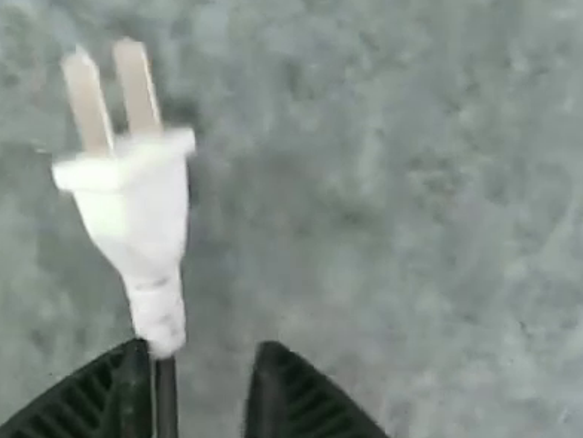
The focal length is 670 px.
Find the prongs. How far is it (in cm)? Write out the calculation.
Location: (137, 85)
Edge pixels: (126, 37), (147, 132)
Size in pixels = sqrt((147 - 126)^2 + (132 - 37)^2) = 97 px
Real size: about 1.7 cm
Distance from the camera = focal length * real size / size in pixels = 670 * 1.7 / 97 = 11.7 cm
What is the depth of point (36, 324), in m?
0.13
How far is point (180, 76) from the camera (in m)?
0.12
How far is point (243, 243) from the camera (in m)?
0.13
